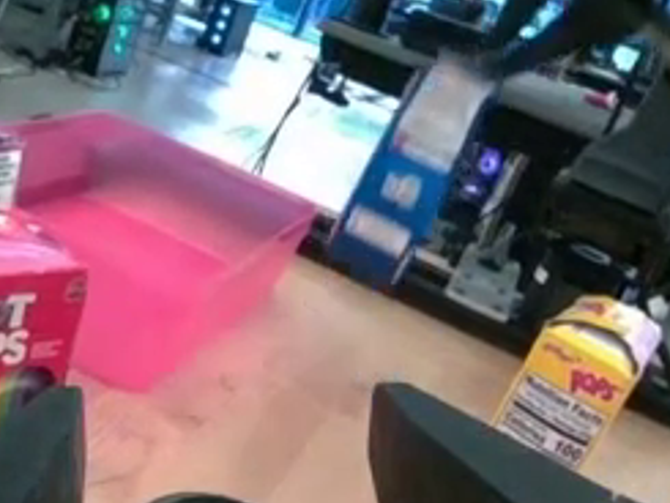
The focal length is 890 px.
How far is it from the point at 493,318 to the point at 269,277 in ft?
0.686

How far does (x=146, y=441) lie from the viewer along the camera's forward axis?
0.407 metres

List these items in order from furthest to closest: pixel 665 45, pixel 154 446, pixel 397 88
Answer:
pixel 397 88
pixel 665 45
pixel 154 446

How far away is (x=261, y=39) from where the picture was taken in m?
4.736

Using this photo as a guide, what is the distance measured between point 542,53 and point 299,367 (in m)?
0.222

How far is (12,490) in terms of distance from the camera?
0.234 ft

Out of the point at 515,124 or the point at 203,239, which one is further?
the point at 515,124

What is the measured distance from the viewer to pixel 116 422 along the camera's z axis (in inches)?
16.16

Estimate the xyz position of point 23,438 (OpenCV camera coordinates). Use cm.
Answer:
(-3.1, 1.9, 8.4)

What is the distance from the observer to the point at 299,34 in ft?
15.263

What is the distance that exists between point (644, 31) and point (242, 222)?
0.294m

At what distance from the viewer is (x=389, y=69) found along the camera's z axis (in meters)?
1.223

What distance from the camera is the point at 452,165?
485 mm

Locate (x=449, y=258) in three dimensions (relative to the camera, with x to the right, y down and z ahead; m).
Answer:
(0.096, 0.006, 0.824)

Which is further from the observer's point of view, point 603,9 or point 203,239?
point 203,239

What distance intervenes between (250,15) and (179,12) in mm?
423

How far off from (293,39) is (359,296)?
4.118 metres

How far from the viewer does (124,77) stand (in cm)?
466.3

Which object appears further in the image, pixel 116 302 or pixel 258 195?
pixel 258 195

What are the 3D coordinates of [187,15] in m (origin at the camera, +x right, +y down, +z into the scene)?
(-0.806, -1.289, 4.783)

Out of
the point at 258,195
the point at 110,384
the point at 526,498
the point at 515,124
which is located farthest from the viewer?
the point at 515,124

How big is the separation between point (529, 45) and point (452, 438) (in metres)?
0.426

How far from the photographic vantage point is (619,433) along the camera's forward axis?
656mm
